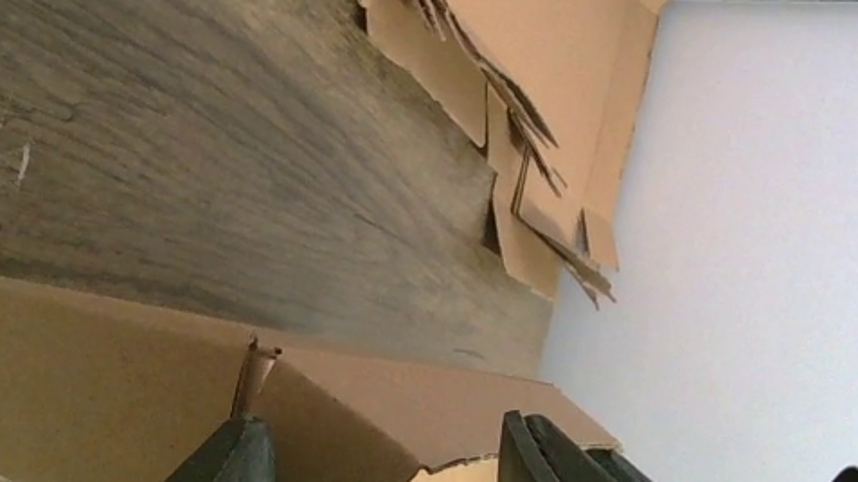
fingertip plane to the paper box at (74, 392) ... 17 millimetres
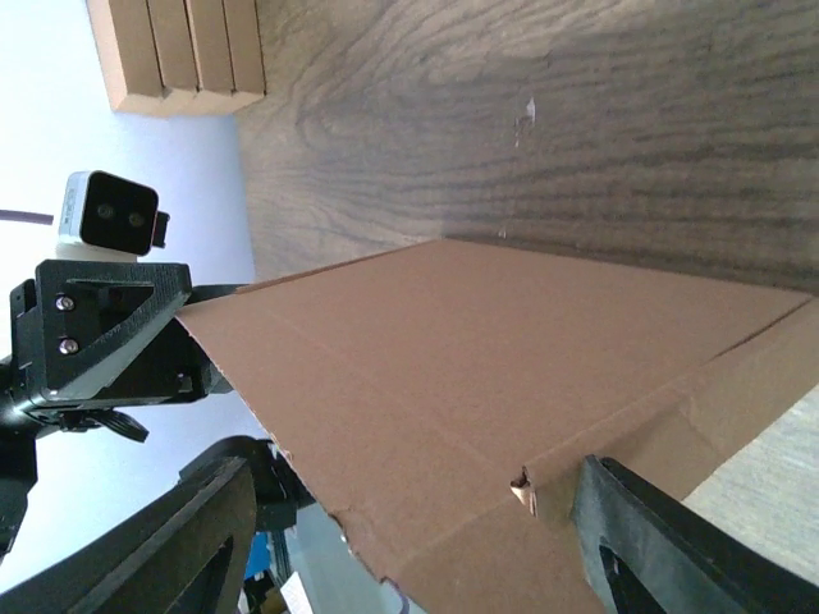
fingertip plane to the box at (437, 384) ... 37 millimetres
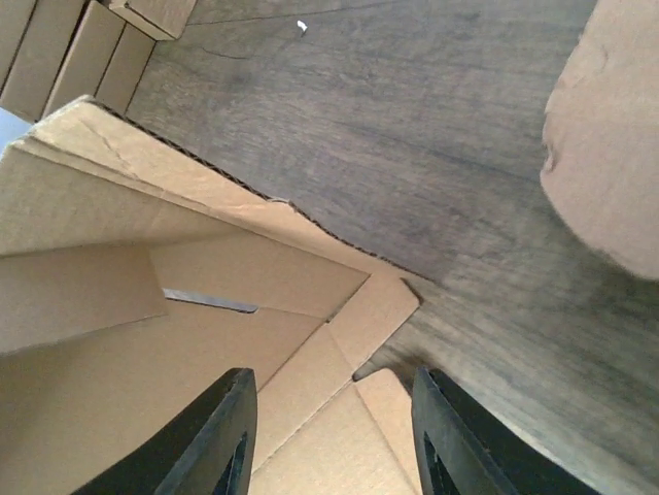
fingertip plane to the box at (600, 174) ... 43 millimetres
